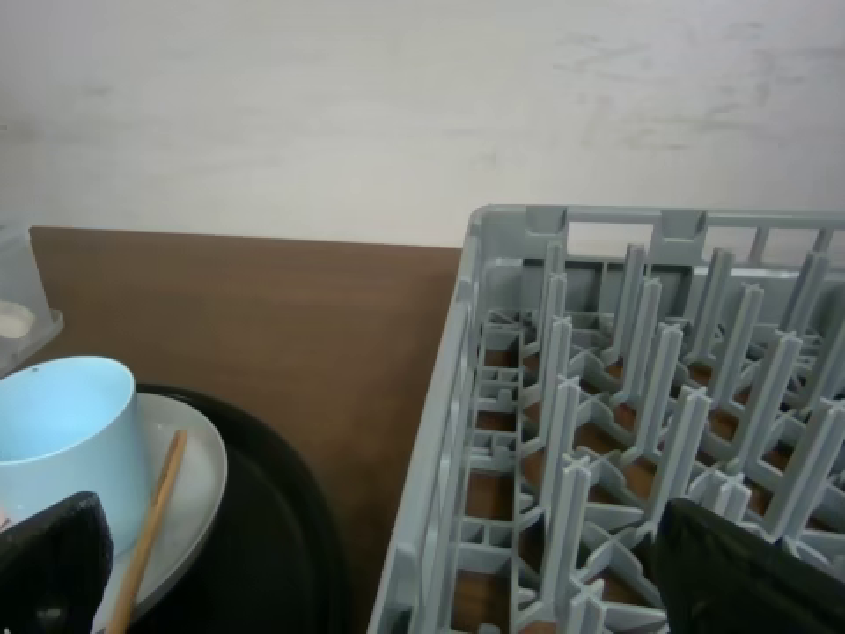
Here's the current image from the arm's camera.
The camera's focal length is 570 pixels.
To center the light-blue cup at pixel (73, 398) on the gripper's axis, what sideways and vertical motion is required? Move the gripper 6.1in to the left and 3.3in down.
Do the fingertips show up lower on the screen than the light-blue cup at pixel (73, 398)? Yes.
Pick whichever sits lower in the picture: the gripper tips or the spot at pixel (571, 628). The spot at pixel (571, 628) is lower in the picture.
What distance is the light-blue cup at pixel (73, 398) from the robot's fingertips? The gap is 9.6in.
